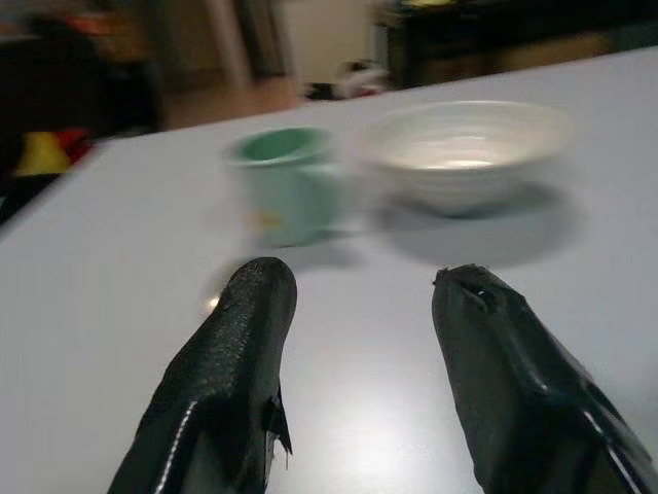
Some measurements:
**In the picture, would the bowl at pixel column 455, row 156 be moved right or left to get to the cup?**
Left

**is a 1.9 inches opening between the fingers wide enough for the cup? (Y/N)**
N

